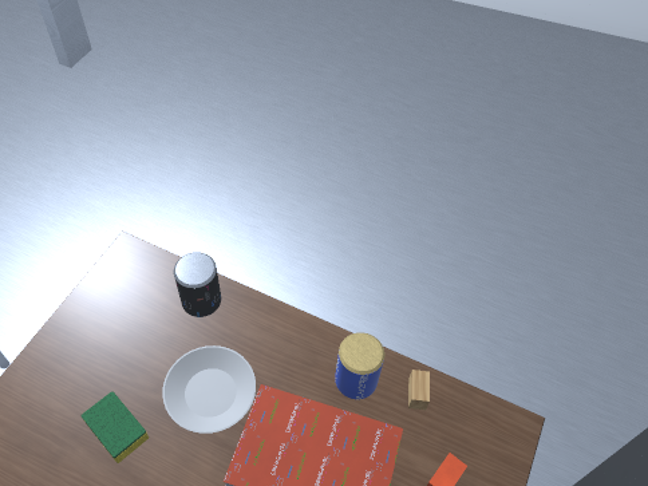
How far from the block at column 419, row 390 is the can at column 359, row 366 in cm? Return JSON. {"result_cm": 12.9}
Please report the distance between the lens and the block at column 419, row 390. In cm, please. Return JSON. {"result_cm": 107.0}
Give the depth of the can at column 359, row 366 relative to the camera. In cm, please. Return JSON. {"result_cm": 101.2}
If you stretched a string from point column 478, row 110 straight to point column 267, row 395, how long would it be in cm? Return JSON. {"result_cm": 193.6}
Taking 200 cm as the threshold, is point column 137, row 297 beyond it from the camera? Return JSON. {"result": false}
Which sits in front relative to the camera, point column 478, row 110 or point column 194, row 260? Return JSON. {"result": "point column 194, row 260"}
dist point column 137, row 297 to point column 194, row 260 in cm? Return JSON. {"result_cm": 16.3}
